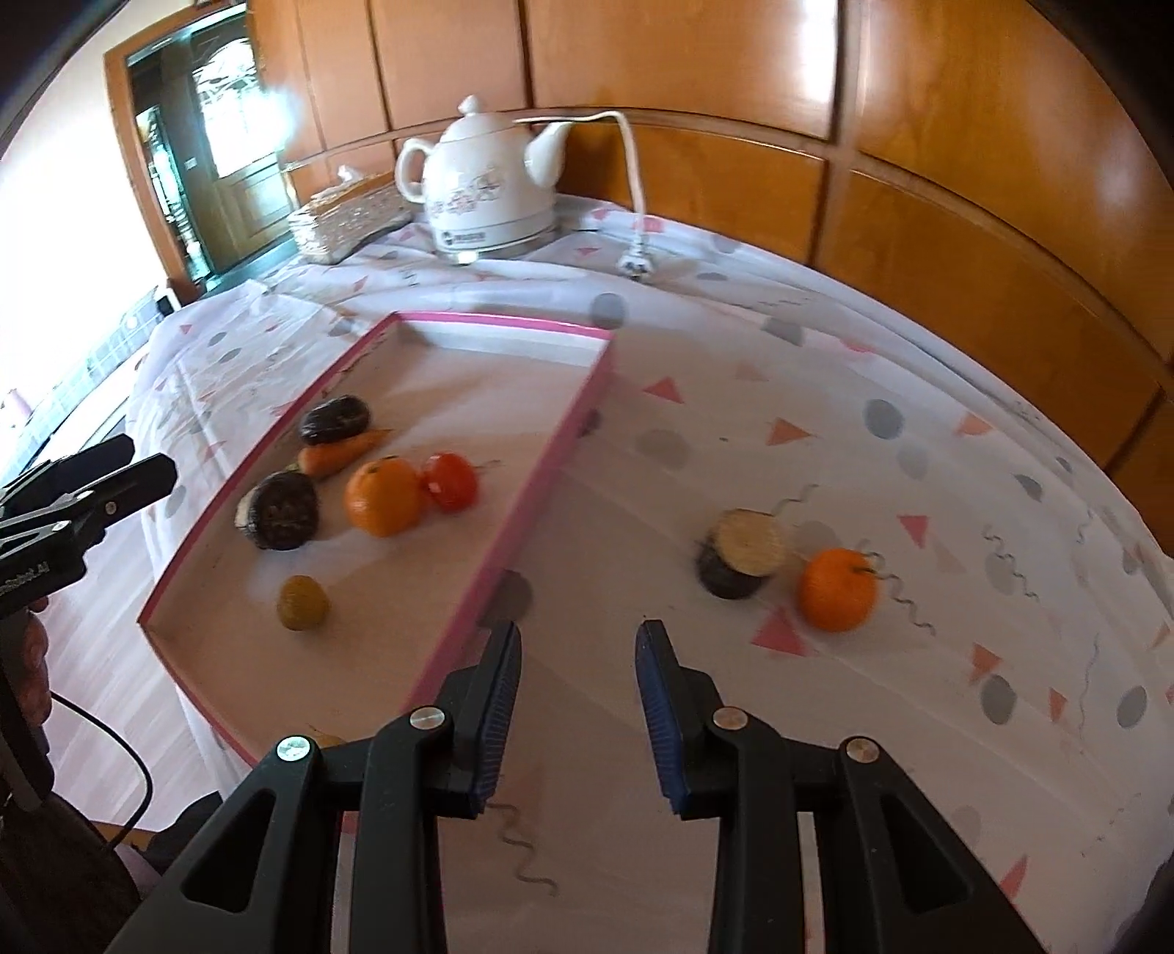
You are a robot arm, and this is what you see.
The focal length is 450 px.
Which way should the small yellow fruit at pixel (301, 602) slide to get farther from the centre of the photo, left or right?
=> Left
The carrot lands on which side, right or left, if the image is flipped side-to-side?
=> Right
If you were aiming the camera, would you swing it left or right to put the carrot dead centre?
=> Left
With the camera looking straight north, which compass direction, east or west, leads from the red tomato at pixel (450, 481) toward the small orange at pixel (837, 588)?
=> East
